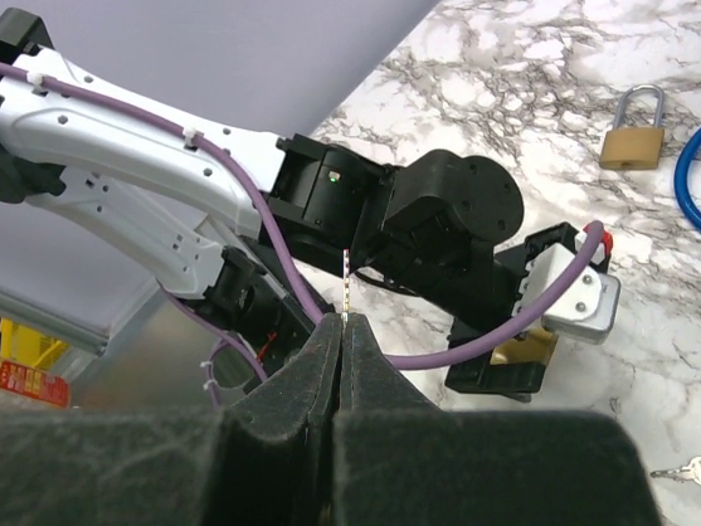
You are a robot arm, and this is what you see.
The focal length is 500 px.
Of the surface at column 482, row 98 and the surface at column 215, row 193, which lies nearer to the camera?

the surface at column 215, row 193

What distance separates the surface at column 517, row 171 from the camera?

~58.9 cm

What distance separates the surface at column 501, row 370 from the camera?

~37.6 cm

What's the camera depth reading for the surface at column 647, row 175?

~50.2 cm

